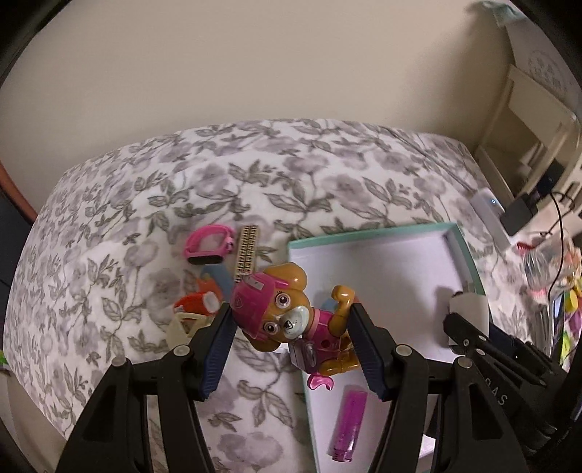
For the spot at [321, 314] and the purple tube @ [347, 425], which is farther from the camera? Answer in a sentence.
Between the spot at [321, 314] and the purple tube @ [347, 425], the one lying at greater depth is the purple tube @ [347, 425].
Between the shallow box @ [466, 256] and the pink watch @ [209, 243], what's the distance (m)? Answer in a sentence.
distance from the shallow box @ [466, 256] to the pink watch @ [209, 243] is roughly 0.333 metres
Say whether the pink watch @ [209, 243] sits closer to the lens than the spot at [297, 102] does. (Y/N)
Y
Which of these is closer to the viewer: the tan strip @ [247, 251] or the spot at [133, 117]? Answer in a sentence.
Between the spot at [133, 117] and the tan strip @ [247, 251], the nearer to the camera turns out to be the tan strip @ [247, 251].
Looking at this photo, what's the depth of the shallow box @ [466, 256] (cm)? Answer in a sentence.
The shallow box @ [466, 256] appears at a camera distance of 22.1 centimetres.
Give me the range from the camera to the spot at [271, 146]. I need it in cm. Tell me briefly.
The spot at [271, 146] is at a depth of 35.9 centimetres.
